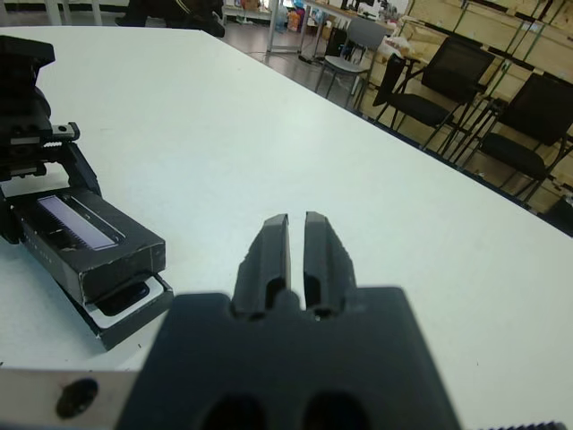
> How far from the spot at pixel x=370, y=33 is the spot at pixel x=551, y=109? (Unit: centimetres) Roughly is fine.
140cm
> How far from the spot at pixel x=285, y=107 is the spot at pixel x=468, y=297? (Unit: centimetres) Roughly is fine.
45cm
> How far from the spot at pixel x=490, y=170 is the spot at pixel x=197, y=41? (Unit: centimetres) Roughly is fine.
212cm
